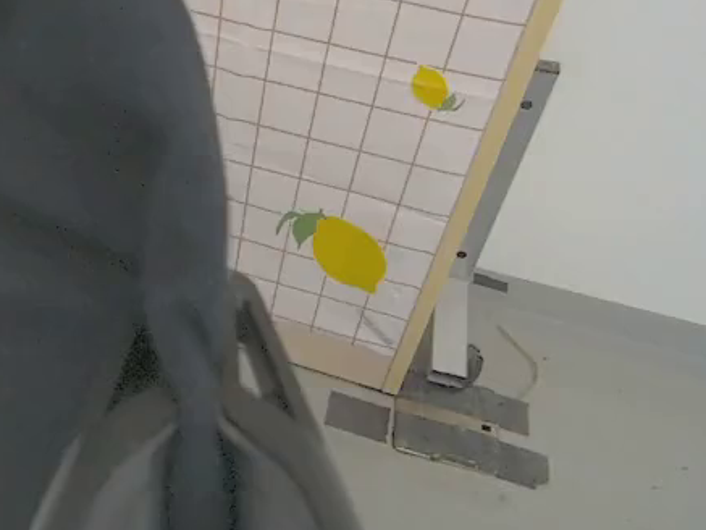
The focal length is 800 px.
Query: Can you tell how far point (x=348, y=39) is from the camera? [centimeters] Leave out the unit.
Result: 68.3
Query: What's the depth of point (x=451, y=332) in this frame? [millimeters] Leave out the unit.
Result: 984
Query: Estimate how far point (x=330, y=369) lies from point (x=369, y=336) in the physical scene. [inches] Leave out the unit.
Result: 3.1
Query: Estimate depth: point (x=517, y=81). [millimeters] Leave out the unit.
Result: 691
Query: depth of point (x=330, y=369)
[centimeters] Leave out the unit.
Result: 97.0
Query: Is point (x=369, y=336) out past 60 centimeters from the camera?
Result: yes
